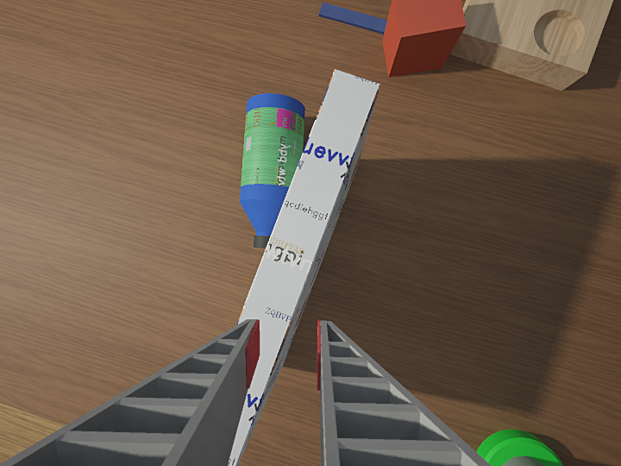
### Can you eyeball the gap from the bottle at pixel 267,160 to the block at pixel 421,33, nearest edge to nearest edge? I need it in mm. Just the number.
114

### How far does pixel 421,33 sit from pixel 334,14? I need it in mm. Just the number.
137

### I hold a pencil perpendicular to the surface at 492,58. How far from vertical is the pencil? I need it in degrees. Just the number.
90

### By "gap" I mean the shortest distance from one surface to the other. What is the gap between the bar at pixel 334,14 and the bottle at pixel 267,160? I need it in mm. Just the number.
135

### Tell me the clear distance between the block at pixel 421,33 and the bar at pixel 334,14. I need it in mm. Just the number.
5

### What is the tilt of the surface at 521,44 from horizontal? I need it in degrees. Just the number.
0

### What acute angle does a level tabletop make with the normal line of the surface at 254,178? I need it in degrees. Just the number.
68

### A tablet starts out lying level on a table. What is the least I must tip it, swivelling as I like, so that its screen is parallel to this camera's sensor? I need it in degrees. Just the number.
5

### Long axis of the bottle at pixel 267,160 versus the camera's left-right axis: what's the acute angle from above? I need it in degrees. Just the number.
87

